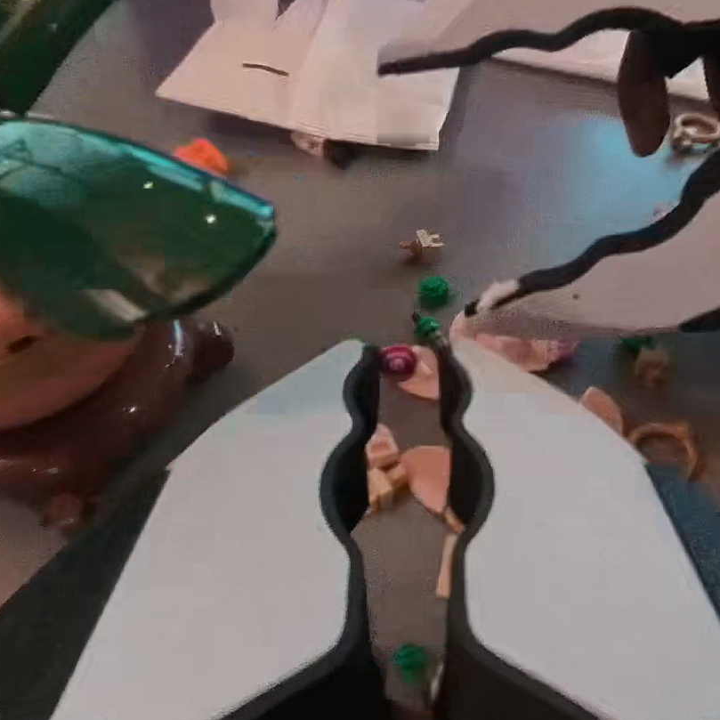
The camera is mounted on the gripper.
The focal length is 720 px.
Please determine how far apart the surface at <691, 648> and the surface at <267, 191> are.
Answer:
23.5 centimeters.
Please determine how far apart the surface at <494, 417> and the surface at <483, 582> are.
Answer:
3.1 centimeters.
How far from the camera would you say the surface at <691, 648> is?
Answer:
6.7 centimeters.
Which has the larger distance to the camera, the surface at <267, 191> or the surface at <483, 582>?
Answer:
The surface at <267, 191>.
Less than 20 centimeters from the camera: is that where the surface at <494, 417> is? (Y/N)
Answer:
Y.
